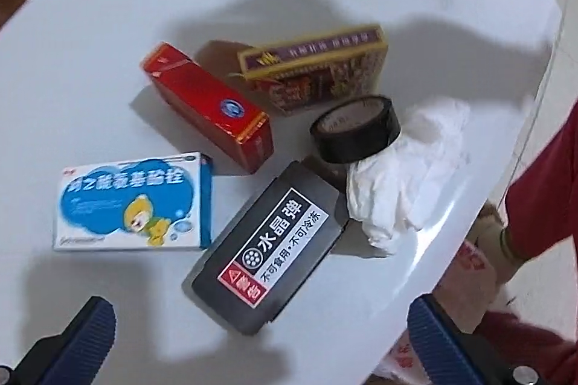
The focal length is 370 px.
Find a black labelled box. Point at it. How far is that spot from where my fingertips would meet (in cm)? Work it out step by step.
Where the fingertips would meet: pixel (260, 290), depth ≈ 13.1 cm
Black labelled box: pixel (270, 248), depth ≈ 20.8 cm
Ahead = object depth - fingertip depth = 20.8 - 13.1 = 7.7 cm
Right of the fingertips ≈ 0.6 cm
Down from the fingertips ≈ -0.4 cm
Straight-line distance = √(ahead² + right² + down²) = √(7.7² + 0.6² + (-0.4)²) = 7.7 cm
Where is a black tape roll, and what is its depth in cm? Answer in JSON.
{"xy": [356, 130], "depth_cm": 20.0}
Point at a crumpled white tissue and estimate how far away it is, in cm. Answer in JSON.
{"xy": [409, 169], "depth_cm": 20.9}
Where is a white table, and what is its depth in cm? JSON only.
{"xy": [22, 332], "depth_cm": 23.3}
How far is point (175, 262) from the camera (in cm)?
23.8
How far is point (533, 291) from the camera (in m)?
0.68
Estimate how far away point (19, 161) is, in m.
0.27
